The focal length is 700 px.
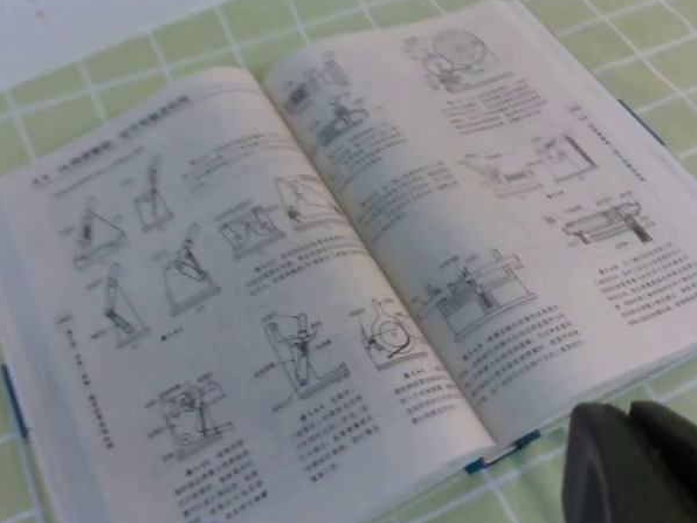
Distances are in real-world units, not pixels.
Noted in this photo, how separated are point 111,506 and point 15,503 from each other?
4.9cm

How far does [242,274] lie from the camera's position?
0.353 metres

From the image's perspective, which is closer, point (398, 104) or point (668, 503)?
point (668, 503)

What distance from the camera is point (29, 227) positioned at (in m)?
0.394

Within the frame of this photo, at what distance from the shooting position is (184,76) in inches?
18.15

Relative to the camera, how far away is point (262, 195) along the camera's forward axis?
37.6cm

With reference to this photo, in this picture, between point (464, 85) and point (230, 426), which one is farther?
point (464, 85)

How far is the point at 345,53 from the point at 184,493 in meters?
0.282

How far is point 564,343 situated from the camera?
33.5 centimetres

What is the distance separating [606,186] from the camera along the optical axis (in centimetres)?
41.0

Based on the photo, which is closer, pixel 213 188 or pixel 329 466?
pixel 329 466

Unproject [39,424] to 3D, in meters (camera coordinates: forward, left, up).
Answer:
(0.339, 0.148, -0.078)

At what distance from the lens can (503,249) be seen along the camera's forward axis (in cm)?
36.9

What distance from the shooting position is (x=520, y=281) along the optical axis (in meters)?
0.357

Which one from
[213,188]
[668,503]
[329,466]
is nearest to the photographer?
[668,503]

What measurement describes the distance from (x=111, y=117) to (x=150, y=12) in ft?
0.264

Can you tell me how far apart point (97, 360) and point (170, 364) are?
38 mm

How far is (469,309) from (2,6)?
12.45 inches

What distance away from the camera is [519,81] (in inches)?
18.13

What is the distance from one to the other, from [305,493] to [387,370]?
0.065 meters

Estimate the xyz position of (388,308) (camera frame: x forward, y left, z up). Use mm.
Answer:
(345, -20, -23)

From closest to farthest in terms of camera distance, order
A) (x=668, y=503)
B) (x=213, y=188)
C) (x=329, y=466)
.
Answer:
(x=668, y=503) < (x=329, y=466) < (x=213, y=188)

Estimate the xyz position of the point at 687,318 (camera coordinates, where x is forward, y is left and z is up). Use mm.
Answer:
(356, -169, -29)
